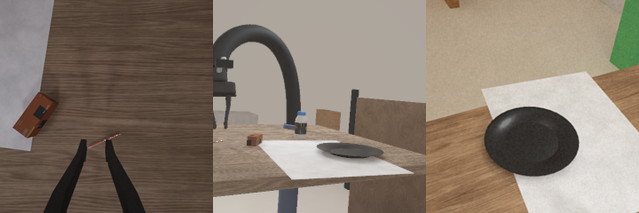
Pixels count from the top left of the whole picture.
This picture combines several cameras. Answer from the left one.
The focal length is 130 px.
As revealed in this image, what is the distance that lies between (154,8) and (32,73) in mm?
249

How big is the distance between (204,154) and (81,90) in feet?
0.767

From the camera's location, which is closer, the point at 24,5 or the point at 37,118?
the point at 37,118

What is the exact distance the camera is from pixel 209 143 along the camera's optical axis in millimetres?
227

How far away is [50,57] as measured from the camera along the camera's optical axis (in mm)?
225

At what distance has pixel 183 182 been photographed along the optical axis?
22.0cm

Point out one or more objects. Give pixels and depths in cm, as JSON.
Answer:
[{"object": "box", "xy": [35, 115], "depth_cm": 18.8}]

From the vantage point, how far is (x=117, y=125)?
0.729 ft

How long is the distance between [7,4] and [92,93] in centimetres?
23.1

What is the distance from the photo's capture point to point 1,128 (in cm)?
21.3

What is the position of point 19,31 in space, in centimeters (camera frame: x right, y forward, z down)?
(-15.9, 22.5, -13.7)

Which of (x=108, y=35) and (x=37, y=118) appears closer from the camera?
(x=37, y=118)

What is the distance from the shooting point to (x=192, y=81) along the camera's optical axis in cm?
23.3

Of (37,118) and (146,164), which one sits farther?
(146,164)

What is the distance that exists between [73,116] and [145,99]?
0.420 feet

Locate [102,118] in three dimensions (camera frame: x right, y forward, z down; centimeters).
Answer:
(-0.8, 22.2, 2.0)

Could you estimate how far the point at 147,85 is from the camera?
9.01 inches

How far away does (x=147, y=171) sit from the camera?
0.219 meters
